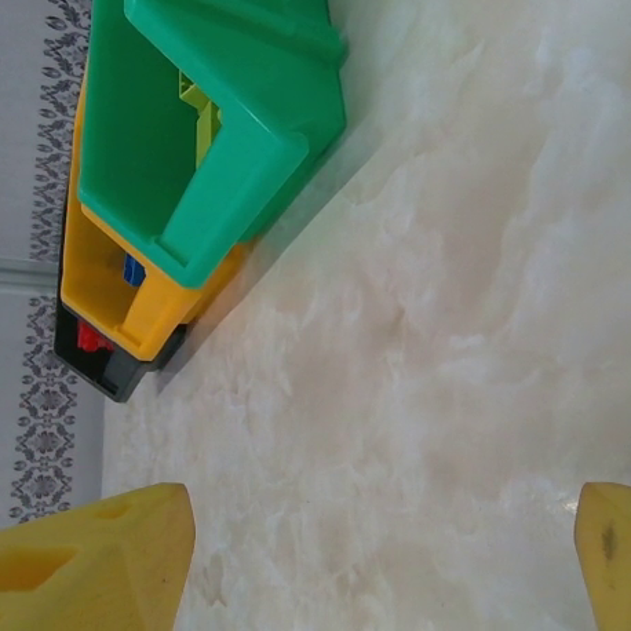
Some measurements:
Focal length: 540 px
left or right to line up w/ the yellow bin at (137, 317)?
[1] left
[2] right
1
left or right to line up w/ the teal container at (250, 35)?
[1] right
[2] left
2
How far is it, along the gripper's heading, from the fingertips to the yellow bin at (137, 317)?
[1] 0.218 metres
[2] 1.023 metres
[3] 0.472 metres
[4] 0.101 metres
1
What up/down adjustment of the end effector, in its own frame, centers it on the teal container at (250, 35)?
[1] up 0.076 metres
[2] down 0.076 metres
1
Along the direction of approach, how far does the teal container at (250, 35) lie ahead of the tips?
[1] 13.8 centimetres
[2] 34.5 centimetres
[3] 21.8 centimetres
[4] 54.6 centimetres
1
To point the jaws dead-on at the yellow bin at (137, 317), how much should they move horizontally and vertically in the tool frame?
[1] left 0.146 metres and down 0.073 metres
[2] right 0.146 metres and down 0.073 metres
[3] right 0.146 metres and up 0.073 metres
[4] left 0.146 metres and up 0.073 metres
1
